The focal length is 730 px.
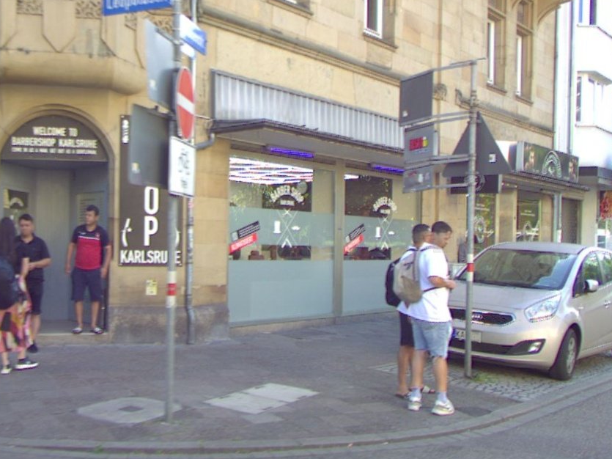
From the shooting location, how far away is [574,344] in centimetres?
914

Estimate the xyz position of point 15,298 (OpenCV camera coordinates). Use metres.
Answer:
(-3.10, 0.71, 7.38)

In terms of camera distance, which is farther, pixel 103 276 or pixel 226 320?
pixel 226 320

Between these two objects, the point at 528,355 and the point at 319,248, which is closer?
the point at 528,355

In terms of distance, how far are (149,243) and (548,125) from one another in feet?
47.1

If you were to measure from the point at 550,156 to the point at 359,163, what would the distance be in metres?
6.55

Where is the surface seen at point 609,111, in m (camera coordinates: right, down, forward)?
(8.98, -3.42, 24.36)

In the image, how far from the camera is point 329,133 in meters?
11.0

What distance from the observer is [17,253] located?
759cm

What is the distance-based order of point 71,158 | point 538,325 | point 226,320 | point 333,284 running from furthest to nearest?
point 333,284, point 226,320, point 71,158, point 538,325

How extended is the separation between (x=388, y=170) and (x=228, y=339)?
18.4 feet

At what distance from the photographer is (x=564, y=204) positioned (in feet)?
83.4

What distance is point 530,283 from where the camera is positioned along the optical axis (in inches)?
382

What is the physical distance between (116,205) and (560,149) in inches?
489

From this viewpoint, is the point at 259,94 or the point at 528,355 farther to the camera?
the point at 259,94

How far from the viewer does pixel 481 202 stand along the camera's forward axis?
18.8 metres

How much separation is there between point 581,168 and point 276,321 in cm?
1300

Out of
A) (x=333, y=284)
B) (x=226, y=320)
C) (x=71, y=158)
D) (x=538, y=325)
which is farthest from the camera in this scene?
(x=333, y=284)

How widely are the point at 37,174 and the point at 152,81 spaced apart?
611 cm

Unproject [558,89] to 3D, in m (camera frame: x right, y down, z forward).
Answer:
(6.71, -3.67, 21.72)

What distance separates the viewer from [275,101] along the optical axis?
11.4 metres

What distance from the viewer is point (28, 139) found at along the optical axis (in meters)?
9.39

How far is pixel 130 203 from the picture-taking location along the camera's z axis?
9710 mm
